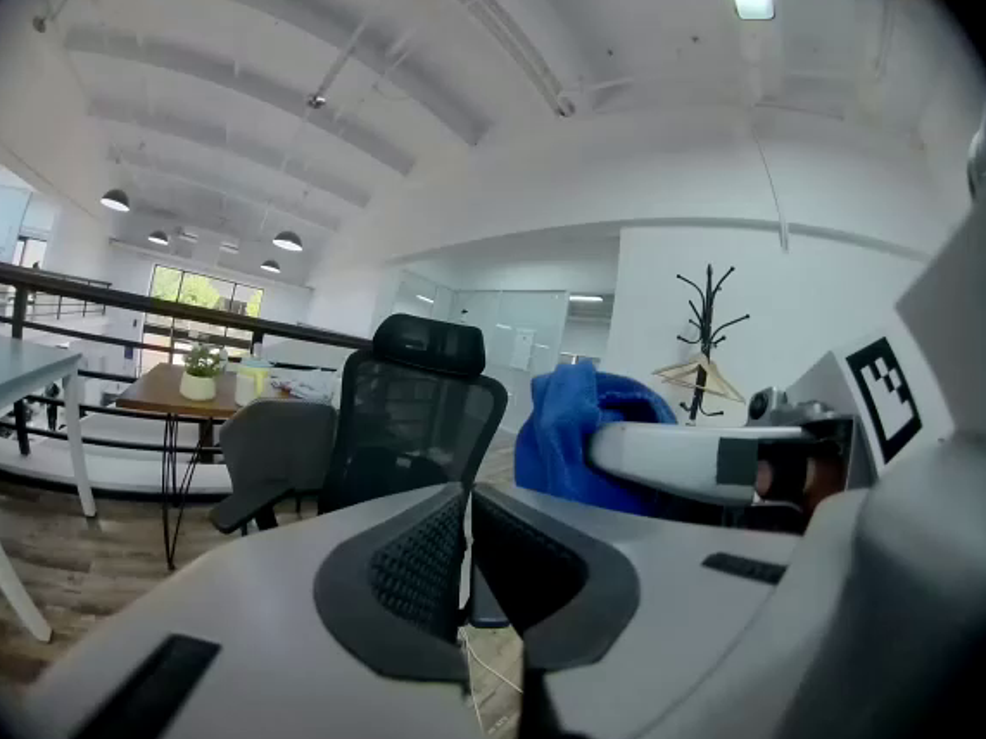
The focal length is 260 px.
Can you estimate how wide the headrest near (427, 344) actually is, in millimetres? Approximately 164 millimetres.
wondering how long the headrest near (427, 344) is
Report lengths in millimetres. Approximately 346 millimetres.
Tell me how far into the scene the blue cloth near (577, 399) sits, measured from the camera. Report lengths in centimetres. Approximately 12.3 centimetres.
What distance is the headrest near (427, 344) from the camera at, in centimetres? Approximately 83.3 centimetres.
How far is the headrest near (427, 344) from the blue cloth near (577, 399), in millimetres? Approximately 736 millimetres.
